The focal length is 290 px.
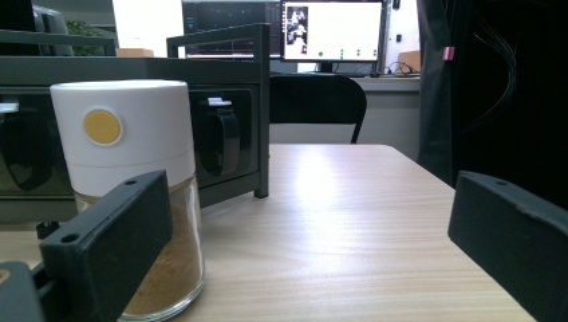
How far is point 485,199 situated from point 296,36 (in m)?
1.843

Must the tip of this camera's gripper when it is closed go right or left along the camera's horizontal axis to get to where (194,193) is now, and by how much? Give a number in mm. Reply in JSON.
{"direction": "left", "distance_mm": 51}

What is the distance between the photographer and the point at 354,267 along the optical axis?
172 millimetres

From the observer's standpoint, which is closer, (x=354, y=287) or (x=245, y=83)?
(x=354, y=287)

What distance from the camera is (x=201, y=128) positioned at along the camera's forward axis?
0.200 meters

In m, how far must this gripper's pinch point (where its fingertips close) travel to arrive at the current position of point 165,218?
0.052

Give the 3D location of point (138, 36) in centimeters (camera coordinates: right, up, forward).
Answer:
(-185.6, 159.6, 373.2)

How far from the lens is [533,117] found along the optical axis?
3.531 feet

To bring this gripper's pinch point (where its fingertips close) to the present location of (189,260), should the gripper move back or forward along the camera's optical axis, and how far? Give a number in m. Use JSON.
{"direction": "forward", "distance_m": 0.026}

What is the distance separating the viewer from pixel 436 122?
1238 mm

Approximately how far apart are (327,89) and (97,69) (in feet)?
2.800

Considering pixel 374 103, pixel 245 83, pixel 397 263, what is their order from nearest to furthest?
1. pixel 397 263
2. pixel 245 83
3. pixel 374 103

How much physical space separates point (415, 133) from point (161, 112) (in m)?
1.665

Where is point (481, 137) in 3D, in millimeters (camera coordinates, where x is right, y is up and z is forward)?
(812, 96, 1184)

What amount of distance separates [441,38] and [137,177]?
141.2 centimetres

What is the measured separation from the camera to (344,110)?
101.0 cm

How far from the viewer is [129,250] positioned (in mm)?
69

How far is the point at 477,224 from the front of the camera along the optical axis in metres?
0.084

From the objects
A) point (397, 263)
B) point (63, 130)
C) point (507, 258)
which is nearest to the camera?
point (507, 258)

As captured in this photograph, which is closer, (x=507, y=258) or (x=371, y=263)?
(x=507, y=258)

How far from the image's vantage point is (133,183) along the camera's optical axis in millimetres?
81

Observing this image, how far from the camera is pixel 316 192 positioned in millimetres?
283

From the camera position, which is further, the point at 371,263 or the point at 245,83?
the point at 245,83

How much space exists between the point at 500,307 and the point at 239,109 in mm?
195

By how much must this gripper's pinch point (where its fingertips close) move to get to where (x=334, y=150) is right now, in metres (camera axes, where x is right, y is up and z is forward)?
(0.068, 0.022, 0.327)

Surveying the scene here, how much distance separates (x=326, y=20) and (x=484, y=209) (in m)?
1.860

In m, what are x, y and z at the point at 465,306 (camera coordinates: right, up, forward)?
(0.090, -0.072, 0.143)
